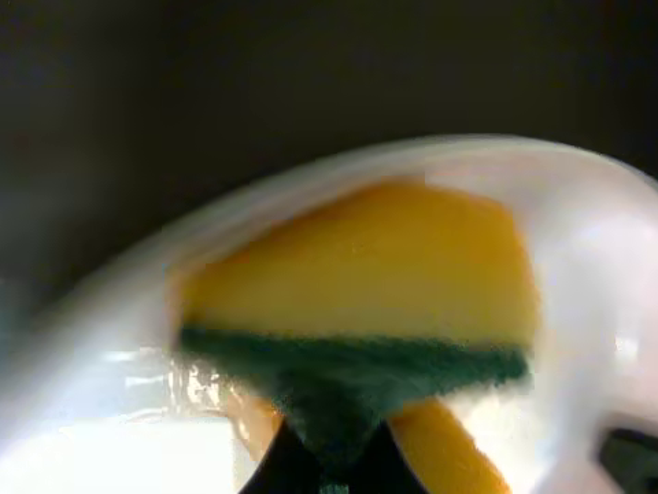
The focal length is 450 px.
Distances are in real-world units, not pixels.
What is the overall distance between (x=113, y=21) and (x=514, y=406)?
5.37 inches

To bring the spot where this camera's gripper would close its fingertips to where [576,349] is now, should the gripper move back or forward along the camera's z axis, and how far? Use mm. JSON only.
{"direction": "forward", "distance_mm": 37}

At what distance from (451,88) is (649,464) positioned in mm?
140

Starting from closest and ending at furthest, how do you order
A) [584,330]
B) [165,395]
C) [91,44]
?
[91,44] → [165,395] → [584,330]

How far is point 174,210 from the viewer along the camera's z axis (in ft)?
0.252

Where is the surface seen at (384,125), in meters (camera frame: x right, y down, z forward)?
(0.011, -0.023, 0.084)

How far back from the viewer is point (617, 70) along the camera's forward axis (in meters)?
0.100

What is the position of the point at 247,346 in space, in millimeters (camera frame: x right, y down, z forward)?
(-13, 16, 74)

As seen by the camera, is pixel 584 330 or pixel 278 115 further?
pixel 584 330

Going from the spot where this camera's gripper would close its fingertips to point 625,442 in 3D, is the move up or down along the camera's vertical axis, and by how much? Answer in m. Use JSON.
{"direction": "down", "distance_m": 0.030}

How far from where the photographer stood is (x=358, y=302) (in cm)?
7.4

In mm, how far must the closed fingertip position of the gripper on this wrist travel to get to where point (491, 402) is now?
56

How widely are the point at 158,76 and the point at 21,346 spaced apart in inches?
2.03

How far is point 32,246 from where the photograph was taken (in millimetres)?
71

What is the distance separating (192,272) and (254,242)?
1.2 centimetres

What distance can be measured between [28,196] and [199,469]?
0.228 feet

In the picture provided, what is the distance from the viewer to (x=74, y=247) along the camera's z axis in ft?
0.241

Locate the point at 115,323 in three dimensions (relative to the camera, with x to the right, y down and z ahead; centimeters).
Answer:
(-3.8, 1.4, 8.1)

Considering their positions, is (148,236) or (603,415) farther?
(603,415)

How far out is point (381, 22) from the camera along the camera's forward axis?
77 millimetres

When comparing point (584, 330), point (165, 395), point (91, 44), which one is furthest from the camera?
point (584, 330)

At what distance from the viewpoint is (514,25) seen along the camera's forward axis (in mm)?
86

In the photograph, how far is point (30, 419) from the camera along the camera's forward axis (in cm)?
8.2

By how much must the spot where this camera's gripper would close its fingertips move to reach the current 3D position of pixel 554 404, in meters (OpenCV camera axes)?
(0.071, 0.016, 0.045)

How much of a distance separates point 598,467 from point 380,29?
0.160 meters

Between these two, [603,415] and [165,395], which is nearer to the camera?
[165,395]

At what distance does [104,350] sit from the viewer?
0.082 meters
